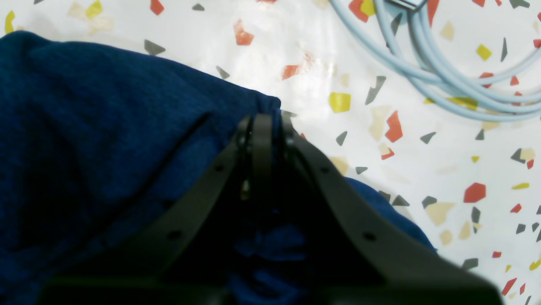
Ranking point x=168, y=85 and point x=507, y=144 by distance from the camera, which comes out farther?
Point x=507, y=144.
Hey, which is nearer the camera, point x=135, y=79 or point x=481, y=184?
Point x=135, y=79.
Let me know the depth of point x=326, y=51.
116 millimeters.
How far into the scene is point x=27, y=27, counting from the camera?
107 millimeters.
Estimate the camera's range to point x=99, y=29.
109 millimeters.
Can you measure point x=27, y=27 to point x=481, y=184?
251 millimeters.
